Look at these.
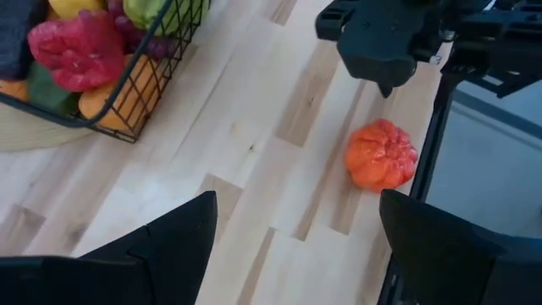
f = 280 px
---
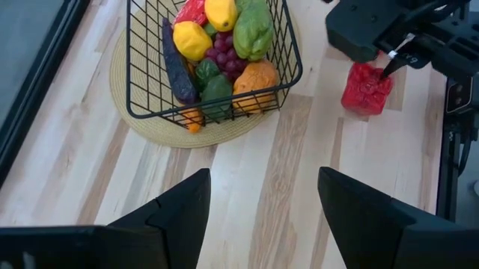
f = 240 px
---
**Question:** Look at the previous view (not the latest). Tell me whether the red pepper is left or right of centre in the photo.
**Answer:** left

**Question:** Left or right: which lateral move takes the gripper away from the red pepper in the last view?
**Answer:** left

